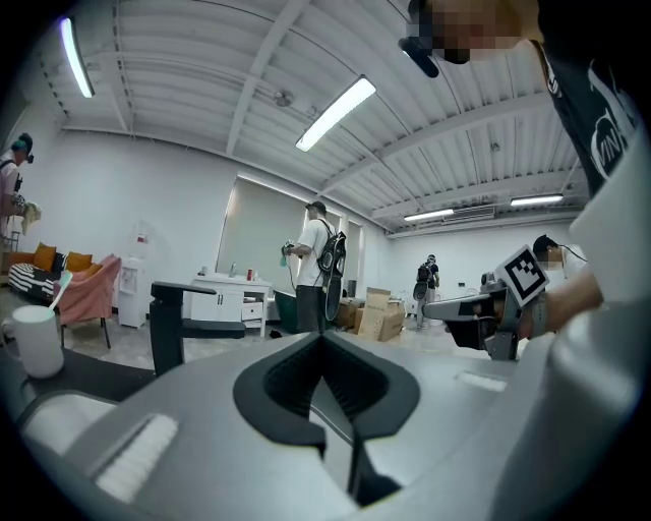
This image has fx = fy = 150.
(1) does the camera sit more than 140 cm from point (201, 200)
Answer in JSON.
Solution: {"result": true}
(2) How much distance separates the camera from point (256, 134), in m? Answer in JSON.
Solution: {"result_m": 1.840}
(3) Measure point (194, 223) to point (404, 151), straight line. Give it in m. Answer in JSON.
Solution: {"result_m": 3.224}
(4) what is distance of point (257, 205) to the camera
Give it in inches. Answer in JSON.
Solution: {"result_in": 102.4}
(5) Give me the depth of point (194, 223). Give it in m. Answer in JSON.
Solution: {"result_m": 1.908}
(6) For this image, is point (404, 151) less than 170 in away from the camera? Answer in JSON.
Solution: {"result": true}
